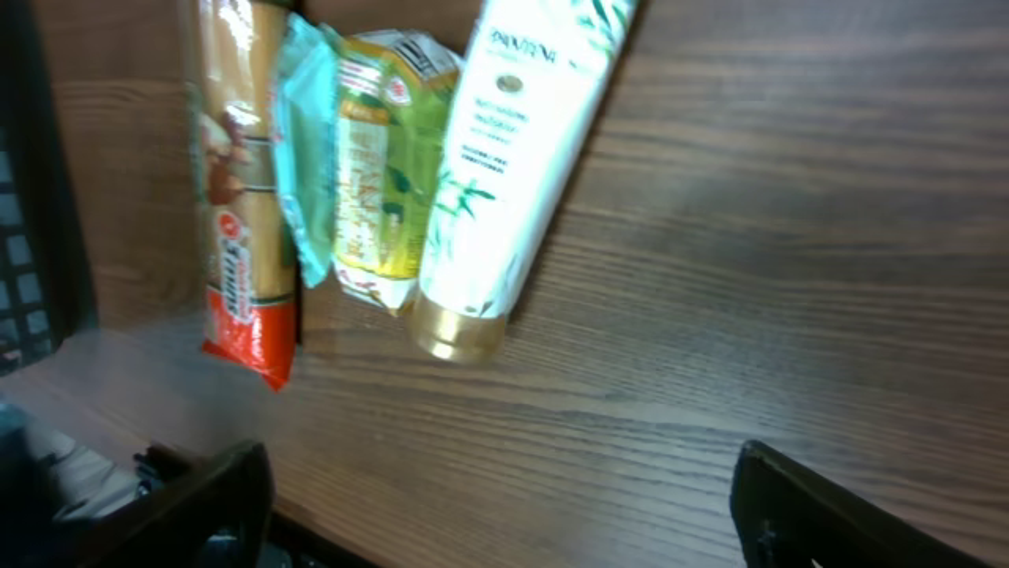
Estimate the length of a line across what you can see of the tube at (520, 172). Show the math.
Physical size ~ 5.6 cm
Edge pixels: (447, 143), (561, 188)
Size in pixels = sqrt((561 - 447)**2 + (188 - 143)**2) = 123 px
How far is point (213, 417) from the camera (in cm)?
46.7
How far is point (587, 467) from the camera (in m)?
0.285
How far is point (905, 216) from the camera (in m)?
0.188
